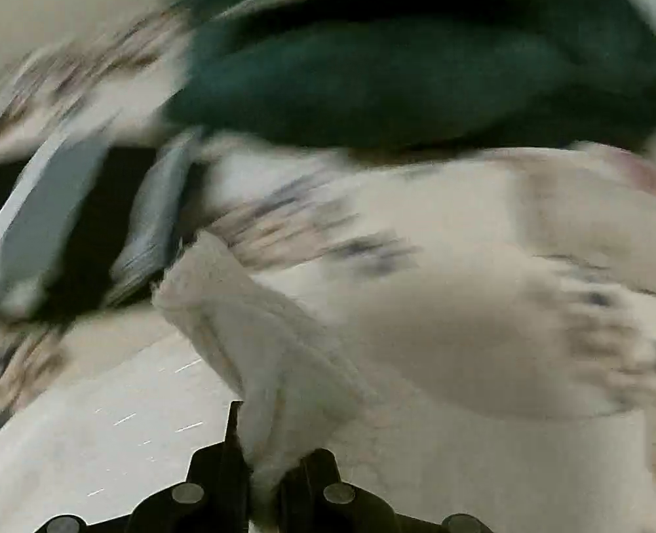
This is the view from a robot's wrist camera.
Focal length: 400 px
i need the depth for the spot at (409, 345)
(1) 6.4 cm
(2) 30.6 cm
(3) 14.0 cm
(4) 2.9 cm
(2)

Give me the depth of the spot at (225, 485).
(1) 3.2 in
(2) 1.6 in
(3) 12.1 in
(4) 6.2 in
(1)

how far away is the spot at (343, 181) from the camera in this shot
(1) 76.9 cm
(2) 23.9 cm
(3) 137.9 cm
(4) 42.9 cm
(4)

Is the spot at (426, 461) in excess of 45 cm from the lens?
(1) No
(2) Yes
(1)

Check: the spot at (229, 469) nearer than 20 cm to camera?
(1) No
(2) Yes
(2)

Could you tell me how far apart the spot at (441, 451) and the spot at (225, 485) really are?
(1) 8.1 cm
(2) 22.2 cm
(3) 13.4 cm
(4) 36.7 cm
(2)

